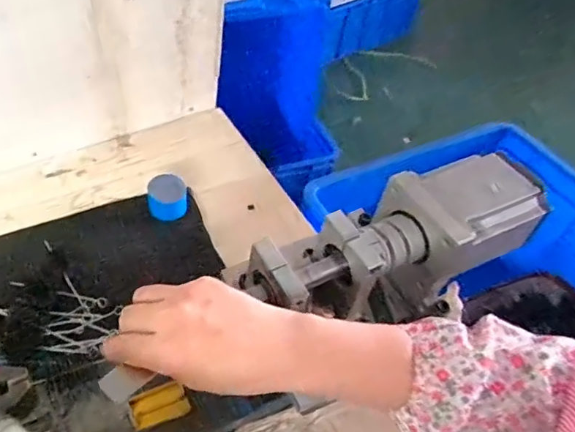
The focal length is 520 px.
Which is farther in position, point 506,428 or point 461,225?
point 461,225

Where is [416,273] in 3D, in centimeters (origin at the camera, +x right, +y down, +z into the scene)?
(10.8, 5.1, 51.4)

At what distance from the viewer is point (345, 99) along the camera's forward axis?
7.099 ft

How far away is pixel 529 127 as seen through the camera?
2.369m

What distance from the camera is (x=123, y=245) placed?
60.1 centimetres

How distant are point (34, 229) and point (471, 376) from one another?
49.1cm

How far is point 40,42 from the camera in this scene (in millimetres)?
559

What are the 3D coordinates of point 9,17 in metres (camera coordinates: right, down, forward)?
(-0.304, -0.218, 0.514)

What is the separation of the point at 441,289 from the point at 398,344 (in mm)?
155

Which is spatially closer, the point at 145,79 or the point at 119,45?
the point at 119,45

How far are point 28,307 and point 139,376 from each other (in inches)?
9.85

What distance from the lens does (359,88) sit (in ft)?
6.829

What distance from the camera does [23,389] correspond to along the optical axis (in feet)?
1.103

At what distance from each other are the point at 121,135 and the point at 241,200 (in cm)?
20.7

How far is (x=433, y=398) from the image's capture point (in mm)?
360

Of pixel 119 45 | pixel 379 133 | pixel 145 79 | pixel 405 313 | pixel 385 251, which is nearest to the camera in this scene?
pixel 385 251

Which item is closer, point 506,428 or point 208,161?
point 506,428

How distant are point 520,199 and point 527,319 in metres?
0.417

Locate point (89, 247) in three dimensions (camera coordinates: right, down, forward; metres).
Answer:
(-0.238, 0.039, 0.591)

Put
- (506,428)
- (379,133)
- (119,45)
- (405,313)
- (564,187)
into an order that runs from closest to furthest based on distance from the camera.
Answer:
(506,428) → (405,313) → (119,45) → (564,187) → (379,133)

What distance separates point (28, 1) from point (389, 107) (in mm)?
1820

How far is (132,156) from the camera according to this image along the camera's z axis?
718 mm

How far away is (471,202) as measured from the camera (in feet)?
1.604
